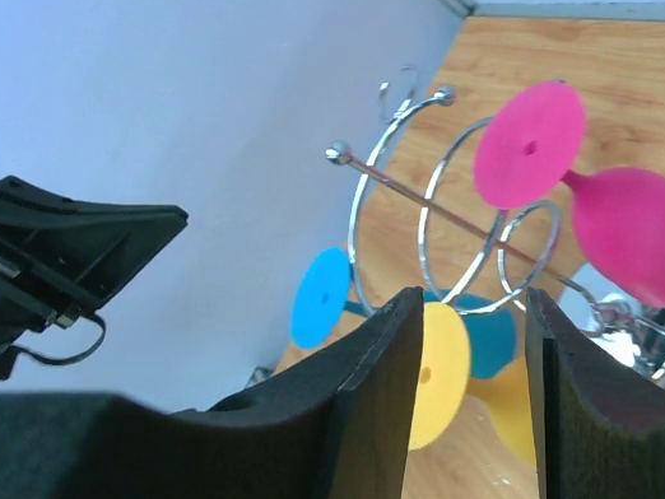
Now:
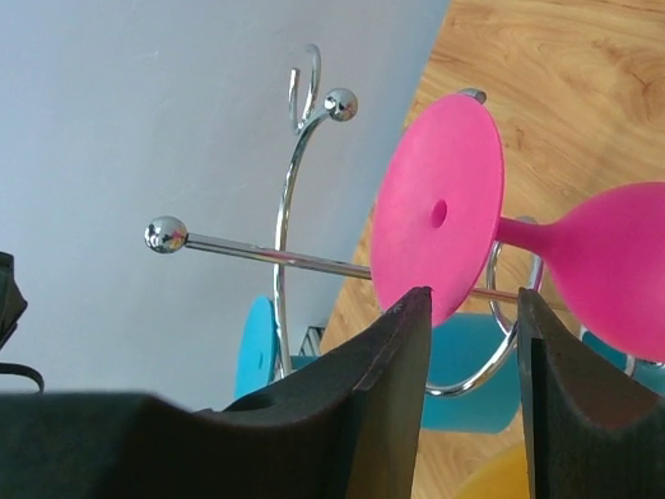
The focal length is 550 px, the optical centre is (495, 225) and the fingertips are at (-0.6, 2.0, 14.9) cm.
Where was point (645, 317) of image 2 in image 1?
[634, 260]
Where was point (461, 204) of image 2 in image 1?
[547, 145]
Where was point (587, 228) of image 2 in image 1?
[603, 183]
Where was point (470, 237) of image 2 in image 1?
[551, 166]
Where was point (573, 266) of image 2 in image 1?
[594, 208]
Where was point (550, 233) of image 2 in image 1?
[586, 181]
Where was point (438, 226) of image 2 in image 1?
[529, 154]
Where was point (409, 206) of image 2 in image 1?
[508, 142]
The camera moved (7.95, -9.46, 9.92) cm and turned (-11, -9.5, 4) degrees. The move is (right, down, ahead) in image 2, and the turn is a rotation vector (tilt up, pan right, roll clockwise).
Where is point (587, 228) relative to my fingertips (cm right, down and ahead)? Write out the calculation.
Match in image 1: (603, 183)
Lens distortion: small
Without the rotation = (603, 183) rotated by (11, 9.5, -4) degrees = (701, 57)
Parallax in y = 57 - 228 = -171 px
Pixels from centre = 57 - 225 = -168 px
Depth = (focal length × move down - pixels from centre × move ahead) / parallax = (550 × (-9.46) - (-168) × 9.92) / (-171) = (-5203 - (-1666.56)) / (-171) = -3536.44 / (-171) = 20.7 cm
Right of the camera = (x - centre x) × depth / focal length = (587 - 495) × 20.7 / 550 = 3.5 cm
Down from the camera = (y - centre y) × depth / focal length = (228 - 225) × 20.7 / 550 = 0.1 cm
From the fingertips = (right, down, depth) - fingertips = (3.5, 0.1, 20.7) - (-0.6, 2.0, 14.9) = (4.1, -1.9, 5.8) cm
Would closing now pinch that exact spot? no
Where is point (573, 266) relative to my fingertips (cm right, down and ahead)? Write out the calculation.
Match in image 1: (594, 208)
Lens distortion: small
Without the rotation = (594, 208) rotated by (11, 9.5, -4) degrees = (691, 86)
Parallax in y = 86 - 266 = -180 px
Pixels from centre = 86 - 225 = -139 px
Depth = (focal length × move down - pixels from centre × move ahead) / parallax = (550 × (-9.46) - (-139) × 9.92) / (-180) = (-5203 - (-1378.88)) / (-180) = -3824.12 / (-180) = 21.2 cm
Right of the camera = (x - centre x) × depth / focal length = (573 - 495) × 21.2 / 550 = 3.0 cm
Down from the camera = (y - centre y) × depth / focal length = (266 - 225) × 21.2 / 550 = 1.6 cm
From the fingertips = (right, down, depth) - fingertips = (3.0, 1.6, 21.2) - (-0.6, 2.0, 14.9) = (3.6, -0.4, 6.3) cm
Would closing now pinch that exact spot? no
